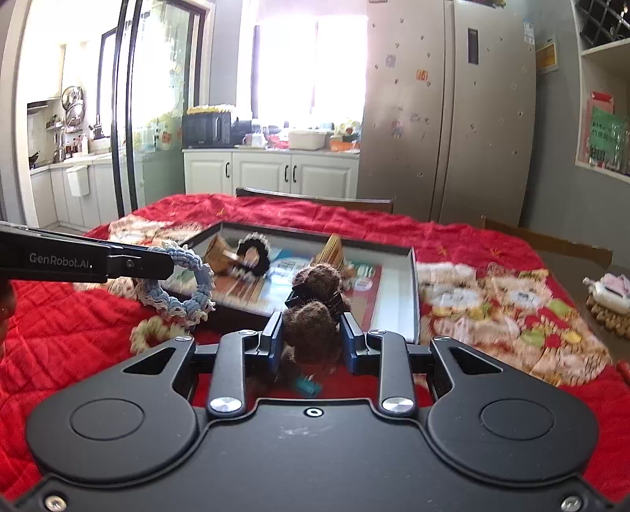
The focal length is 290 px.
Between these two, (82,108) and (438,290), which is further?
(82,108)

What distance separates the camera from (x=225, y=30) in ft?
6.321

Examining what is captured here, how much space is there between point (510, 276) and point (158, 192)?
232.8 centimetres

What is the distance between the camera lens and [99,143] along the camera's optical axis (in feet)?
8.810

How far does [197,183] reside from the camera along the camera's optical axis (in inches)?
83.35

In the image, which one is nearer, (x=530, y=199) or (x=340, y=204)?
(x=340, y=204)

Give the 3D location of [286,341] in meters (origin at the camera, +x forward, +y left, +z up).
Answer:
(0.128, 0.012, -0.042)

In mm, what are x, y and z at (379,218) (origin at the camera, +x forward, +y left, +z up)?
(636, -147, 65)

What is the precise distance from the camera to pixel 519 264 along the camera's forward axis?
1.458 feet

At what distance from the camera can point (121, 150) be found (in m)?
1.594

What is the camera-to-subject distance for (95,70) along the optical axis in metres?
2.448

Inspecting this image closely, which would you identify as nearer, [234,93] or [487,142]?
[487,142]

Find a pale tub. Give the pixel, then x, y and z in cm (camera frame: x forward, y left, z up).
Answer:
(307, 139), at (188.7, 3.7, 73.2)

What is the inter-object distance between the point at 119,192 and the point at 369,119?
162.8 centimetres

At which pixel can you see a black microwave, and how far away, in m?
[207, 129], 1.951 m

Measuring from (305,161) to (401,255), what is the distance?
1550 mm

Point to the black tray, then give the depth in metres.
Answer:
[414, 284], 0.334 metres

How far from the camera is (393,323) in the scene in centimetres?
30.7

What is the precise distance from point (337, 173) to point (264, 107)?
0.986 metres

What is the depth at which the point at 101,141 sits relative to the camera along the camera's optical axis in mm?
2674
